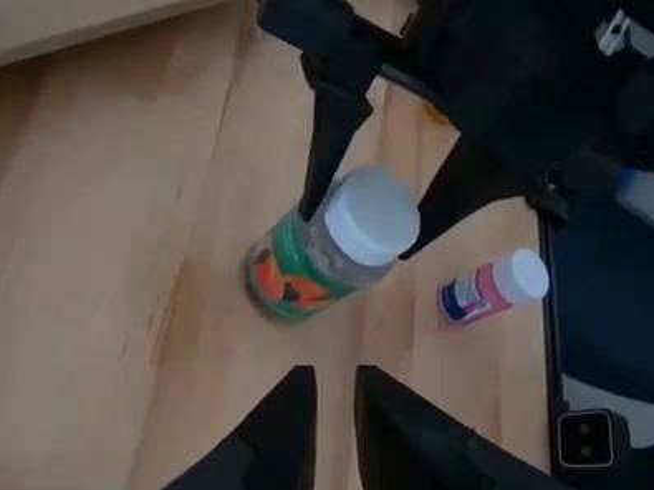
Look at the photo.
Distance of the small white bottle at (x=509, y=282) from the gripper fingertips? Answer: Approximately 12.0 inches.
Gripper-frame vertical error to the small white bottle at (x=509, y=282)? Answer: Down by 2.3 inches.
